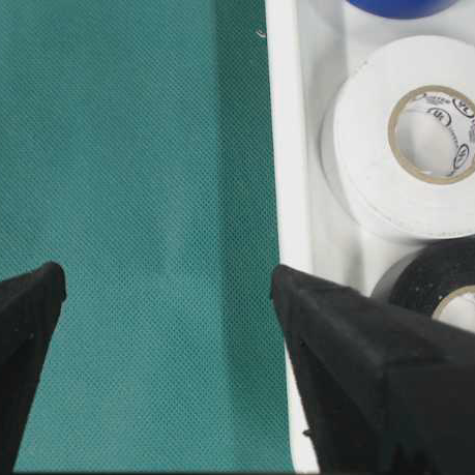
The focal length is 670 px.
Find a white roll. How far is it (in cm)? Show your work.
Pixel: (419, 129)
Endpoints: (418, 36), (418, 239)
Apparent span = 239 - 36 = 203 px
True span: about 7.5 cm
Distance from the camera = focal length * true span / apparent span = 670 * 7.5 / 203 = 24.8 cm
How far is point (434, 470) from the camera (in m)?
0.08
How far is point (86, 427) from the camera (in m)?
0.24
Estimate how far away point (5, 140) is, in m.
0.25
